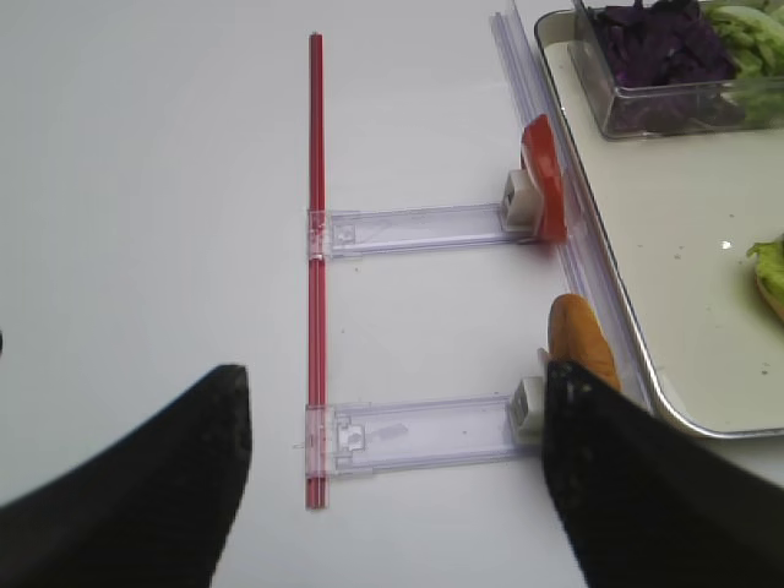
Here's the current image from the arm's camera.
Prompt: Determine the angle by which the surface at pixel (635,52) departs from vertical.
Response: 75°.

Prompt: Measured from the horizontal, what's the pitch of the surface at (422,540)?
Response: 0°.

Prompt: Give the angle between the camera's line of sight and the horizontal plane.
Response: 59°.

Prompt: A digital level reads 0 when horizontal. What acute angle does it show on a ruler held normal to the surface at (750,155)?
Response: 89°.

